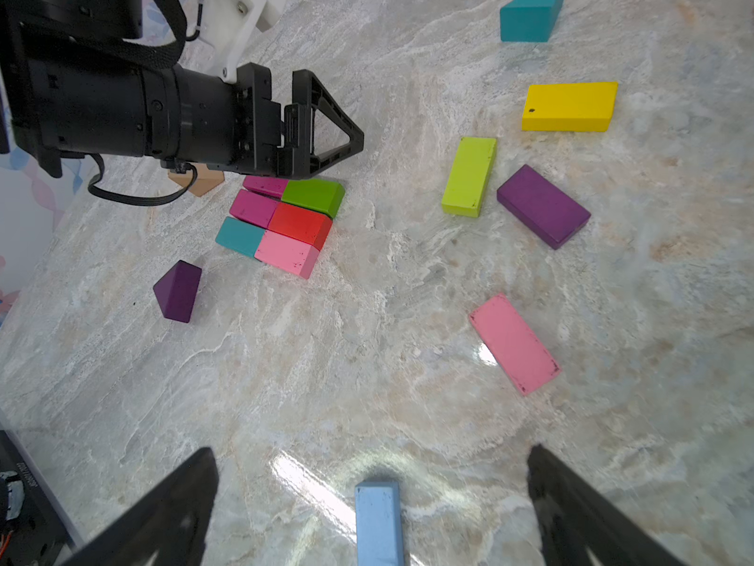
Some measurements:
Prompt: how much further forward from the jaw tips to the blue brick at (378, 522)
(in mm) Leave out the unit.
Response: 60

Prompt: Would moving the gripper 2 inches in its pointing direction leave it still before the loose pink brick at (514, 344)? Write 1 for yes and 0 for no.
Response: 1

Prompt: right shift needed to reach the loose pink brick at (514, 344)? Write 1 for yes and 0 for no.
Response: 1

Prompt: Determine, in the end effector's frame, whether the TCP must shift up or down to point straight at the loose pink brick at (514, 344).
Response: down

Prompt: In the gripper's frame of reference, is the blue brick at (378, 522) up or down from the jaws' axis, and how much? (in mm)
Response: down by 139

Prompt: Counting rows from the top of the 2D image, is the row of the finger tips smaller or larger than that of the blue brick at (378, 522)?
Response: smaller

